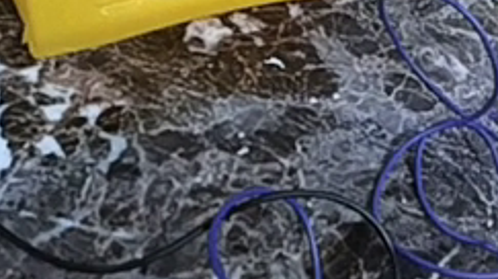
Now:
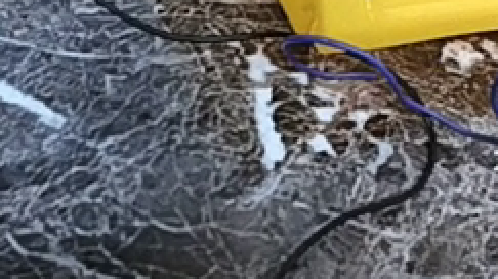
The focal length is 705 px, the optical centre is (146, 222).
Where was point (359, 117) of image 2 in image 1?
[91, 112]
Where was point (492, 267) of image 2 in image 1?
[234, 259]
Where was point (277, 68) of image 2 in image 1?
[6, 67]
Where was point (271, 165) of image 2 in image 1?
out of view
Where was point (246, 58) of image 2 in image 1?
out of view
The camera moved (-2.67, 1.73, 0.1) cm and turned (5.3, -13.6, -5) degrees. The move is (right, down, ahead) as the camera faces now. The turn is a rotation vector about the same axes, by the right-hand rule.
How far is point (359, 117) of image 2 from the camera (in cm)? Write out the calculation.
Match in image 1: (91, 112)
Lens distortion: too large to triangulate
Depth ≈ 18.5 cm
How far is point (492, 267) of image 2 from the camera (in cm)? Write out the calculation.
Match in image 1: (234, 259)
Lens distortion: too large to triangulate
Depth ≈ 16.4 cm
